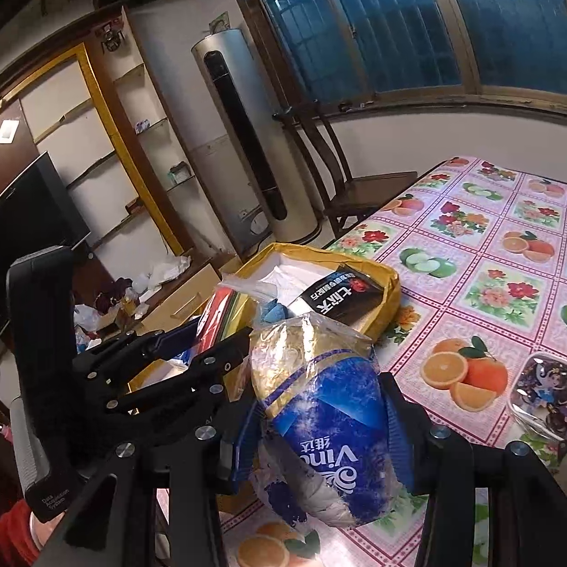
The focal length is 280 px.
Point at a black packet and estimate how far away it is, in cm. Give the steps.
Pixel: (346, 294)
Opposite edges: (321, 278), (352, 322)
Apparent size = √((352 - 321)² + (322 - 278)²) = 54 px
Actual size ≈ 6.3 cm
Depth = focal length · actual size / apparent size = 280 · 6.3 / 54 = 32.7 cm
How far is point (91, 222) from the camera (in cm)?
141.3
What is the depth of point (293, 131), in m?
1.04
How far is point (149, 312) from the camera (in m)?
1.51
